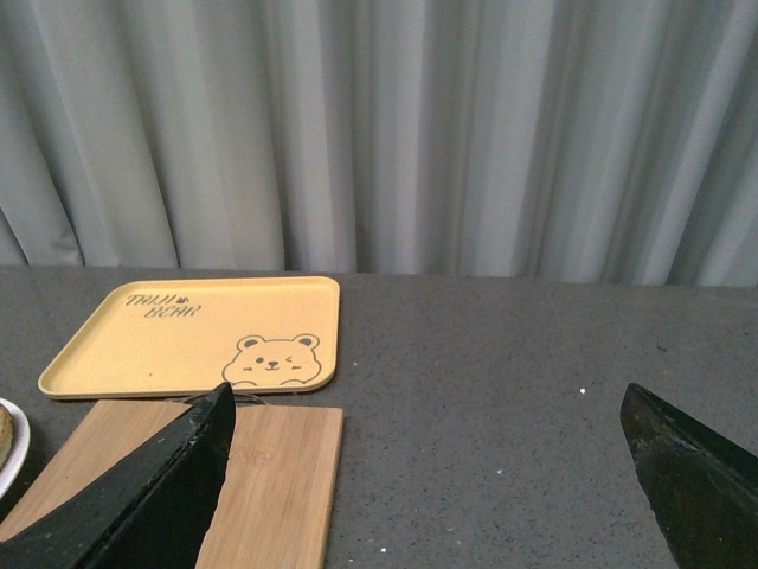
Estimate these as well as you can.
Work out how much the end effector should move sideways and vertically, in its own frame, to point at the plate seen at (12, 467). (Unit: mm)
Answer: Move the gripper 307 millimeters left and 246 millimeters down.
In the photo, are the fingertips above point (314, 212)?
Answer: No.
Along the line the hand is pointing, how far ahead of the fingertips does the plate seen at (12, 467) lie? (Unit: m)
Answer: Approx. 0.18 meters.
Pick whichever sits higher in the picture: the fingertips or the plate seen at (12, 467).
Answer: The fingertips are higher in the picture.
